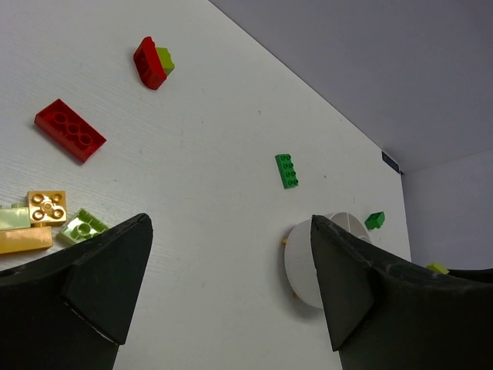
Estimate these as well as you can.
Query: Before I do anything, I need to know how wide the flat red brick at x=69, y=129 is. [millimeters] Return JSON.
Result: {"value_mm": 37}
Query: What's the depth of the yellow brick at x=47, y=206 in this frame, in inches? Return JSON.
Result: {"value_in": 11.4}
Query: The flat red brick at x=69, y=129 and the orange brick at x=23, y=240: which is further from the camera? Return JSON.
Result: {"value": "flat red brick"}
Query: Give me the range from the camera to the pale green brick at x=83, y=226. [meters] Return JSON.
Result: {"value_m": 0.307}
